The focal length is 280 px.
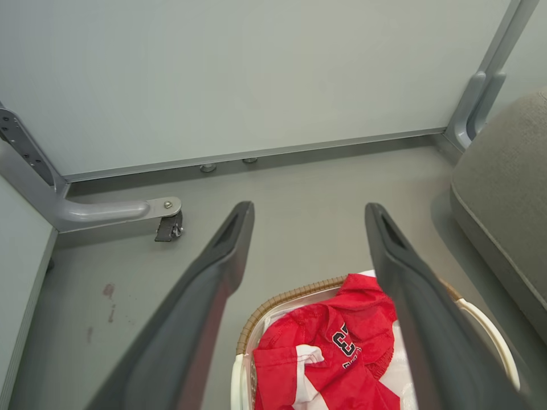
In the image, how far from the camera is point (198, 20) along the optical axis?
0.43m

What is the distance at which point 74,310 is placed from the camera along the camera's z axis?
499 millimetres

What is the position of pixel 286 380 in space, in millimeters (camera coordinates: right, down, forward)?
(15, 198, 313)

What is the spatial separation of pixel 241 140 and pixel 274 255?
26.1cm

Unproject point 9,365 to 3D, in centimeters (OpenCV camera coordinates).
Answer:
(-33.3, 20.4, 36.4)

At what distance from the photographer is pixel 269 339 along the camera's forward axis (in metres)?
0.34

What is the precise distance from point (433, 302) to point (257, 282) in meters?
0.48

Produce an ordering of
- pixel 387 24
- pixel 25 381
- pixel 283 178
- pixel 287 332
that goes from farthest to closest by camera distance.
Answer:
pixel 283 178 → pixel 387 24 → pixel 25 381 → pixel 287 332

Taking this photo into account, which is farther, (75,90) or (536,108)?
(75,90)

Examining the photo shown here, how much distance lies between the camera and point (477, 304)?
48.1cm

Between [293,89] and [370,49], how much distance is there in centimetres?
17.1

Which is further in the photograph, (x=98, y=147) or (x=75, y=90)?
(x=98, y=147)

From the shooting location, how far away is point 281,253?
56.2 centimetres

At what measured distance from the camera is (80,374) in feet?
1.43

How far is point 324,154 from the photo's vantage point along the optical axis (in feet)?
2.48

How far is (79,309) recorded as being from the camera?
500mm

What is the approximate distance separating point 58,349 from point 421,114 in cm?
88.2

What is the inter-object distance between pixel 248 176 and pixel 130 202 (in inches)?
10.72

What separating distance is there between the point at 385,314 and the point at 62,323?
20.57 inches

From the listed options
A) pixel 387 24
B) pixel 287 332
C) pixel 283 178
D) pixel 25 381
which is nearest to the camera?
pixel 287 332

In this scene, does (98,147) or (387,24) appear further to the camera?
(98,147)

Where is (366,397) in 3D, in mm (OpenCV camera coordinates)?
(112, 232, 324)

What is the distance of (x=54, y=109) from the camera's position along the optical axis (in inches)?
19.06
